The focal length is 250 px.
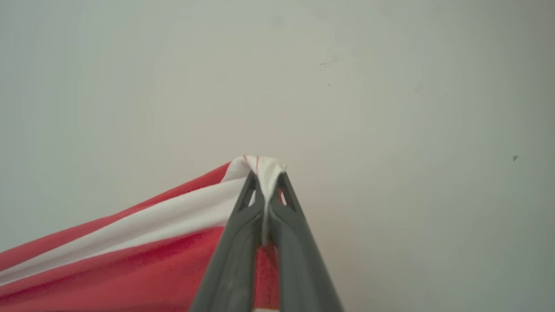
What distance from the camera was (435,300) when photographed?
1.225 ft

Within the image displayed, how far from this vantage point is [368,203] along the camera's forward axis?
15.22 inches

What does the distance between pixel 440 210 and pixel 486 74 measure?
202mm

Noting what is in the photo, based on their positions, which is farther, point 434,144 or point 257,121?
point 257,121

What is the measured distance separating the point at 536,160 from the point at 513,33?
0.582 feet

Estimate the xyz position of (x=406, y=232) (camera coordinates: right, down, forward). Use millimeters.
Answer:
(197, 116, 375)

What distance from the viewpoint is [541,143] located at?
321 millimetres

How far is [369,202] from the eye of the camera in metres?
0.39

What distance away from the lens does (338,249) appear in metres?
0.40

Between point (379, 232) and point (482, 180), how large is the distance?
16.3 centimetres

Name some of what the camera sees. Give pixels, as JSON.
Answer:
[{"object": "garment", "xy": [102, 281]}]

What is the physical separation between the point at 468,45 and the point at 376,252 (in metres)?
0.33

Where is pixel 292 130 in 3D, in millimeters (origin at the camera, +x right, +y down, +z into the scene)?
(25, -43, 416)

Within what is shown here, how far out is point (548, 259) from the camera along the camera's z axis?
0.33 m

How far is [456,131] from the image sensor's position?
0.35 metres

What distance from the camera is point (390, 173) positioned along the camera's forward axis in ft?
1.24
